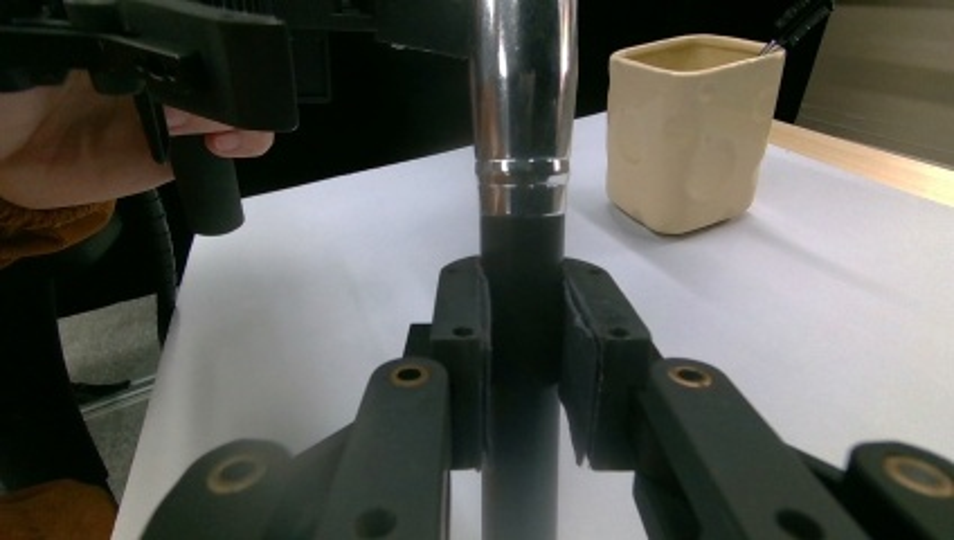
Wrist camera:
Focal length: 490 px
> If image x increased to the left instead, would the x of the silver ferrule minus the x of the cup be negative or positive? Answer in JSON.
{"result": "positive"}
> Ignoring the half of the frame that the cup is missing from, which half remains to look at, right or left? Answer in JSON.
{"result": "right"}
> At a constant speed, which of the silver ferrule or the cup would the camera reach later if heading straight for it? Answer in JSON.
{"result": "the cup"}
